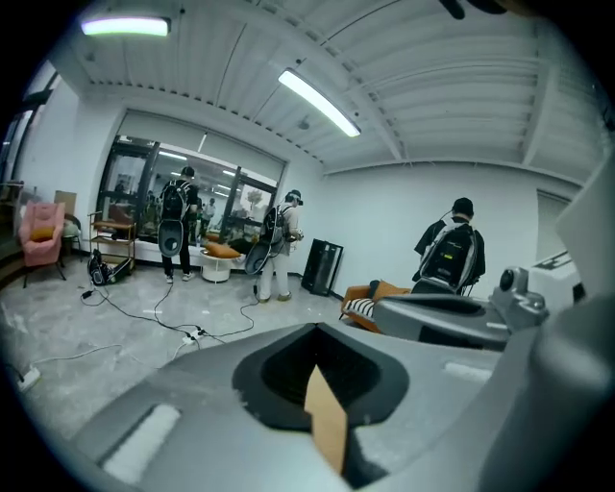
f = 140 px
Of the two, the surface at (x=239, y=268) and the surface at (x=407, y=257), which is closest to the camera?
the surface at (x=407, y=257)

So how much further back is the surface at (x=207, y=207) than the surface at (x=427, y=139), then?
about 0.92 m

The surface at (x=207, y=207) is how far from the surface at (x=307, y=191)?
about 2.14 m

